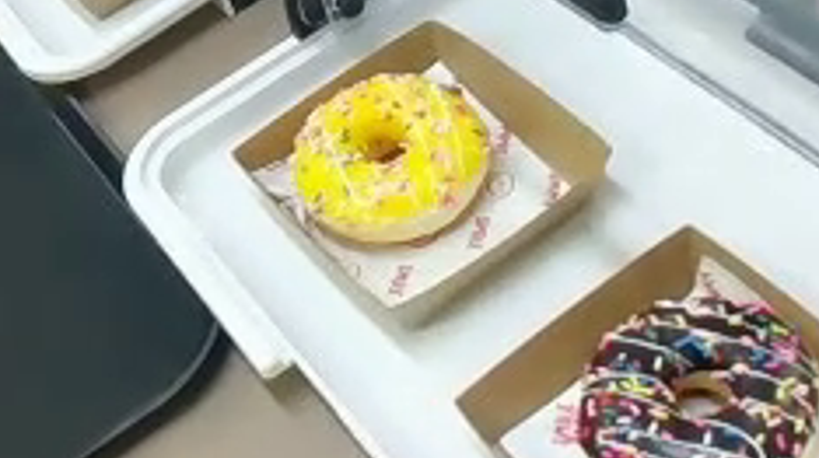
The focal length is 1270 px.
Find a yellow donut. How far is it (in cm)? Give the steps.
Pixel: (390, 159)
Edges: (295, 159), (491, 159)
Size in pixels = 491 - 295 = 196 px
Real size ≈ 9.3 cm
Depth = focal length · real size / size in pixels = 1270 · 9.3 / 196 = 60.3 cm
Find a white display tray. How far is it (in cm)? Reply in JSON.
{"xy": [694, 162], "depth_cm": 57.0}
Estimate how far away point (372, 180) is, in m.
0.58
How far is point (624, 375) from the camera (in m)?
0.46
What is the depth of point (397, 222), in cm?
57.1
